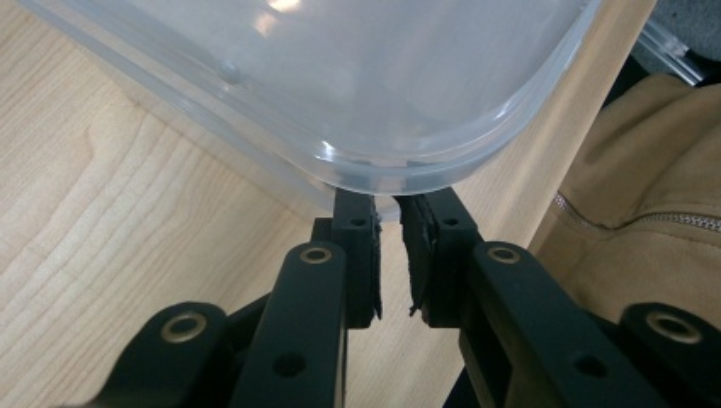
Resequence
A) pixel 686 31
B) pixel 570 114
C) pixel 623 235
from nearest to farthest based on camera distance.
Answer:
pixel 623 235, pixel 570 114, pixel 686 31

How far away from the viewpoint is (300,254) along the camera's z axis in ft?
0.253

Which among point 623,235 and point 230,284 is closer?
point 230,284

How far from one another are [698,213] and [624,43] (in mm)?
149

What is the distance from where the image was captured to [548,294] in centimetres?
6.3

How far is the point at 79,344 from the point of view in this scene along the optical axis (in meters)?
0.190

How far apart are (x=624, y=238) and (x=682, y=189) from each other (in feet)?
0.145

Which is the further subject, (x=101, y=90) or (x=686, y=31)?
(x=686, y=31)

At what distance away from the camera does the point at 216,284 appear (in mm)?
206

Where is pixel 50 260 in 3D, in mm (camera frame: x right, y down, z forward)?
(-164, 30, 194)

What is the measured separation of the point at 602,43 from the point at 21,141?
0.387m

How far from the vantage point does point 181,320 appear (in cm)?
6.0

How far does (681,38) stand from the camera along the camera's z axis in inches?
43.24

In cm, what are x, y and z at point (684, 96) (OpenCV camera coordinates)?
(27.1, -9.0, 30.6)

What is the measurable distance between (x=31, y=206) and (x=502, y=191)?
27.5 centimetres

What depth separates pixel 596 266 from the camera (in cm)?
23.7

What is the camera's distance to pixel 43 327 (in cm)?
18.9

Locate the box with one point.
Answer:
(340, 87)
